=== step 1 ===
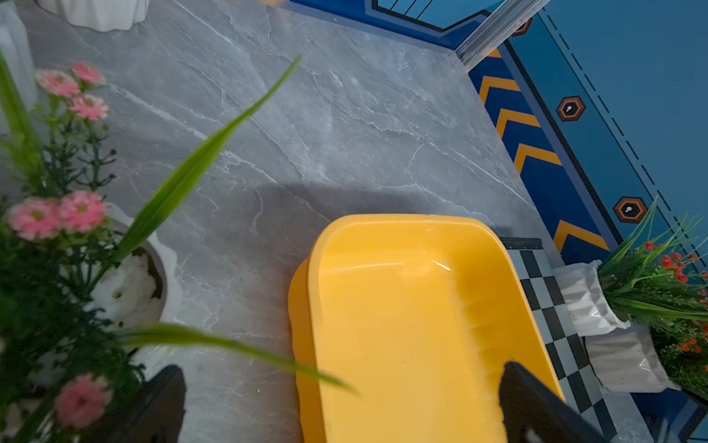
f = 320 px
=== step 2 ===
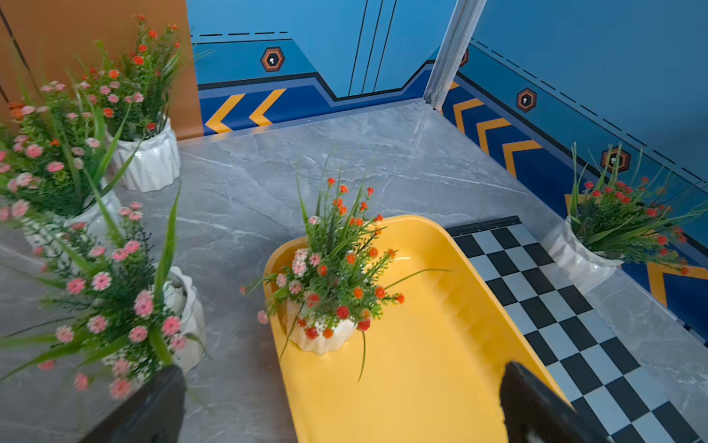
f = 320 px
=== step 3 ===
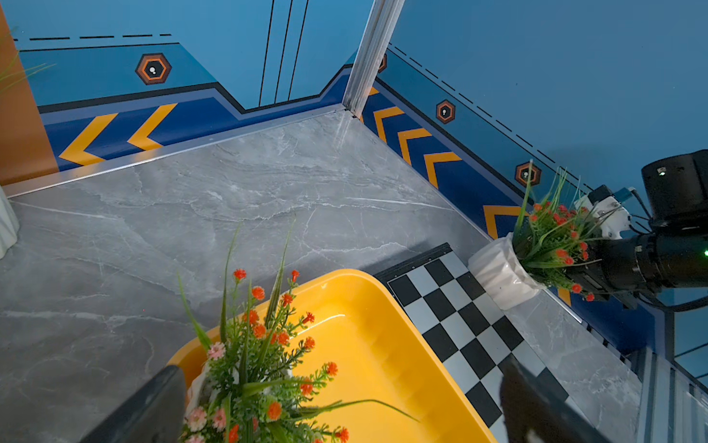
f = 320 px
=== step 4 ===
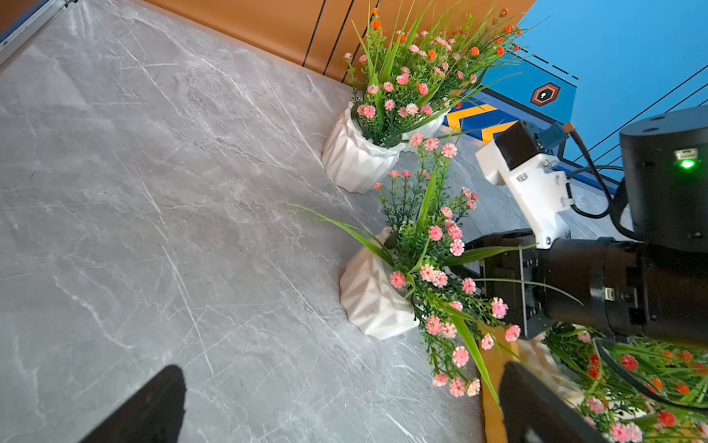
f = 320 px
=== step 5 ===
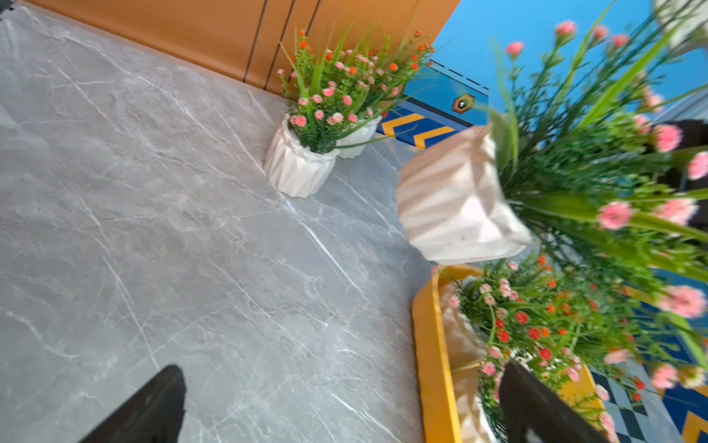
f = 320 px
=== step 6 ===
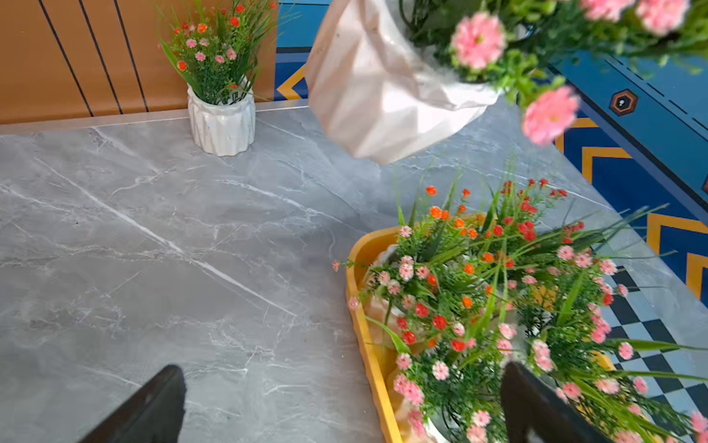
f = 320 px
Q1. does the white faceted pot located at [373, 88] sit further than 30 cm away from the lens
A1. no

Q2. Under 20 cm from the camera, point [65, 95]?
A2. no

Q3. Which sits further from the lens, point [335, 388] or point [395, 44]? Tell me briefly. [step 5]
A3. My answer is point [395, 44].

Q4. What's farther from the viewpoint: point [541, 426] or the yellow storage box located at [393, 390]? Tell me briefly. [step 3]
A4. I think the yellow storage box located at [393, 390].

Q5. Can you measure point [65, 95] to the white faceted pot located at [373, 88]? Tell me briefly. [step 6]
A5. It comes to 51.1 cm.

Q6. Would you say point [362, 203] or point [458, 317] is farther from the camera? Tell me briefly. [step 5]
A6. point [362, 203]

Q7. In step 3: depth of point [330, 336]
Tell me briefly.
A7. The depth is 40.0 cm.

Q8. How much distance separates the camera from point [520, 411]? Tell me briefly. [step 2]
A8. Close to 9.3 cm.

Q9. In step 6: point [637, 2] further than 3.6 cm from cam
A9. yes

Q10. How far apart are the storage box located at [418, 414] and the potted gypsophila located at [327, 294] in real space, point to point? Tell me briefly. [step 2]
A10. roughly 19.5 cm

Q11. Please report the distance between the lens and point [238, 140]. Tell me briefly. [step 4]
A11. Close to 39.1 cm.

